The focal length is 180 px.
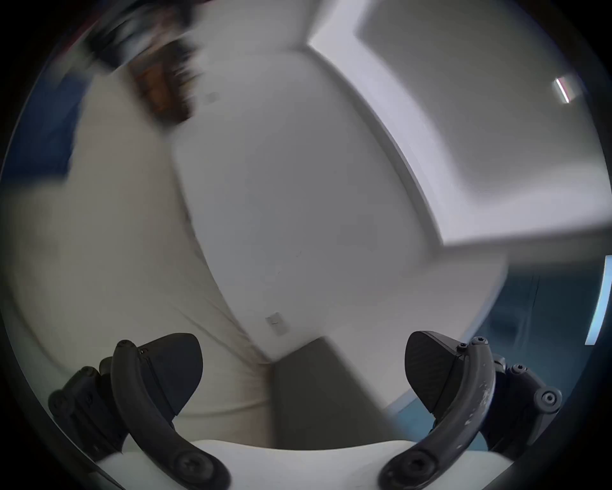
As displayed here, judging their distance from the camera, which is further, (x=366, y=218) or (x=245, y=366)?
(x=366, y=218)

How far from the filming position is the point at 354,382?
0.67 meters

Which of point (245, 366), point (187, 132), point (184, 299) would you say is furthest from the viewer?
point (187, 132)

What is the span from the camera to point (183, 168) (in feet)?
3.98

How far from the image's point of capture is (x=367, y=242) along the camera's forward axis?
4.750ft

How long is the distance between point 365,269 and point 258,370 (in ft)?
3.63

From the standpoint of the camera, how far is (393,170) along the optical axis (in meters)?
1.58

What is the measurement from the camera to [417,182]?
144.5 centimetres

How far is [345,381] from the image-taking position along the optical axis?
70.7 cm

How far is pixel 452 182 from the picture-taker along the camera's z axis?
1.22 metres

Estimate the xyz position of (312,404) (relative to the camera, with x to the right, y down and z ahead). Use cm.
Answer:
(2.9, 74.9, 63.4)

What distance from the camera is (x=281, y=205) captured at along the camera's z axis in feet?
4.40

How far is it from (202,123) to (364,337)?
225.6 centimetres

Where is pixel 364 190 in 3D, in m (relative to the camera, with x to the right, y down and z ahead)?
(0.506, -0.480, 1.488)

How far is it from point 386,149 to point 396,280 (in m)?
1.27

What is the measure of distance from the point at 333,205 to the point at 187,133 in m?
1.52

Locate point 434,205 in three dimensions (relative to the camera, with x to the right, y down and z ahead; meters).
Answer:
(1.271, -0.394, 1.471)

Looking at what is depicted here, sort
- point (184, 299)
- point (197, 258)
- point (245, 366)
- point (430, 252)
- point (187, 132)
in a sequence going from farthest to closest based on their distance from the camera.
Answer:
1. point (430, 252)
2. point (187, 132)
3. point (197, 258)
4. point (245, 366)
5. point (184, 299)

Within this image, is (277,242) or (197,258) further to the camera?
(277,242)

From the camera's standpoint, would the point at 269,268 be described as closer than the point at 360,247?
Yes

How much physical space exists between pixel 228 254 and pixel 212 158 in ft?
2.69

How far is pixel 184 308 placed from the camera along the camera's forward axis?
2.144 feet

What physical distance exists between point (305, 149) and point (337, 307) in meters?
1.33
